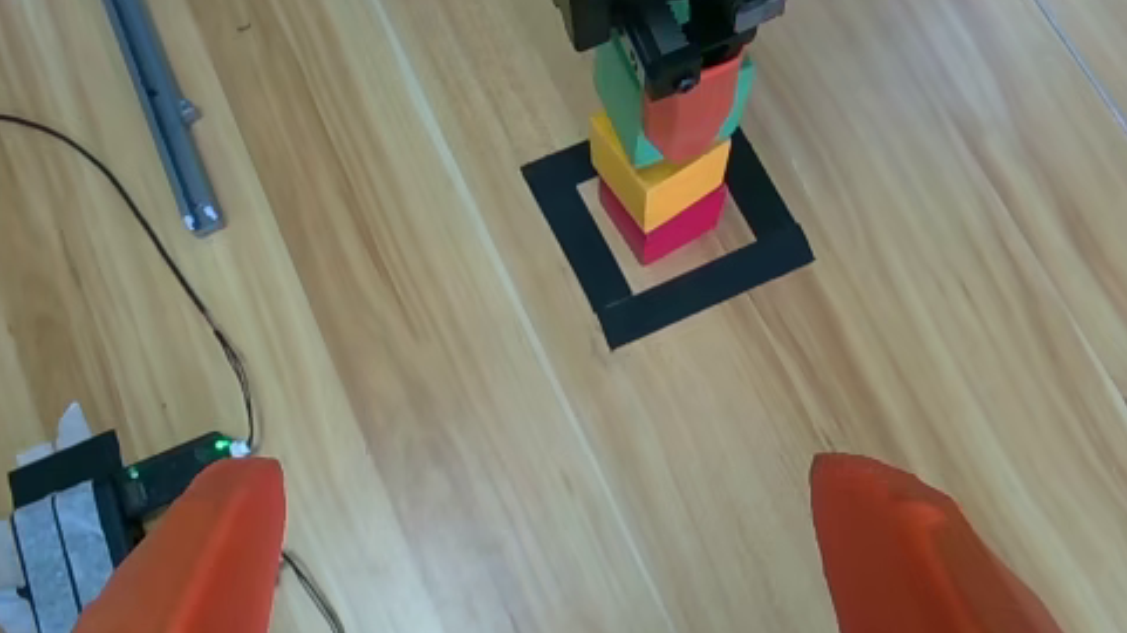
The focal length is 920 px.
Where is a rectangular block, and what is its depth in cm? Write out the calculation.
Location: (657, 193)
Edge pixels: (594, 165), (710, 191)
Span in the image = √((710 − 594)² + (191 − 165)²) = 119 px
Actual span ≈ 5.0 cm
Distance = focal length × actual span ÷ span in the image = 920 × 5.0 ÷ 119 = 38.7 cm
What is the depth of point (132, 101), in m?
0.47
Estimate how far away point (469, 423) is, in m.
0.42
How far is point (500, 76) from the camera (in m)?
0.45
